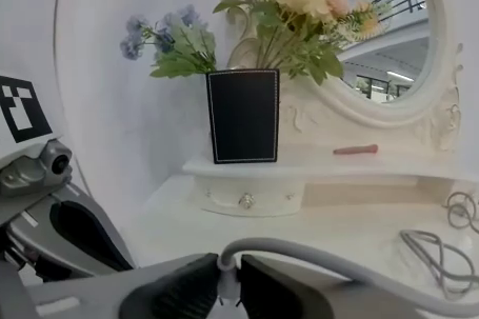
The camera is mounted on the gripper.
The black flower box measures 9 centimetres across.
